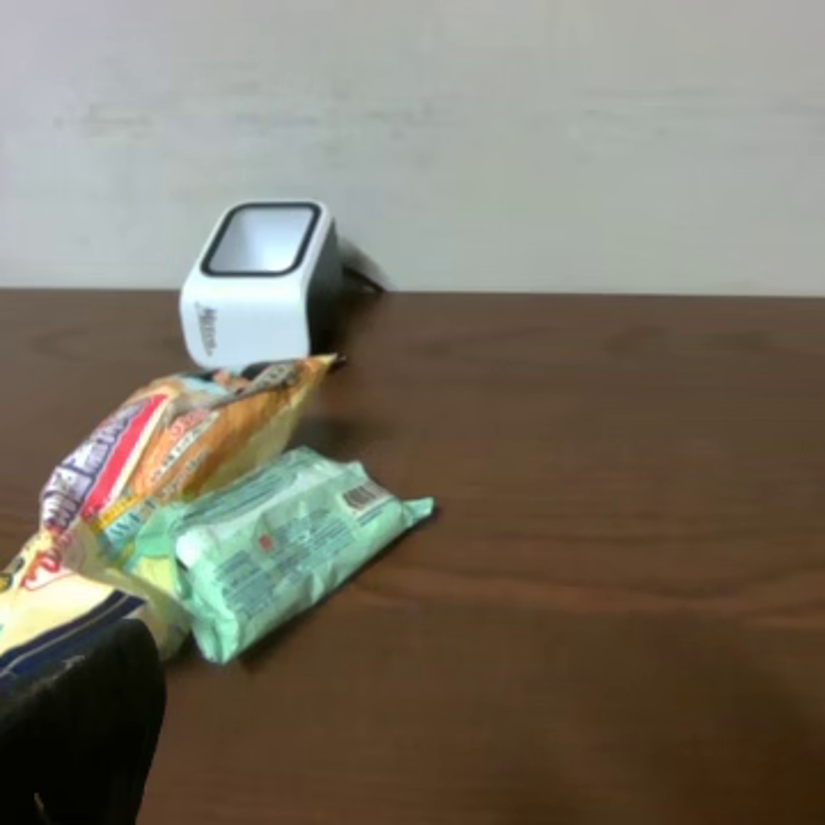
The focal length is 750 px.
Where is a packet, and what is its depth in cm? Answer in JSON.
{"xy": [271, 539], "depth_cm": 31.2}
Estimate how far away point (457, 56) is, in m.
0.529
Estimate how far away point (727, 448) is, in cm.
41.6
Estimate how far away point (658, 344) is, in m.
0.527
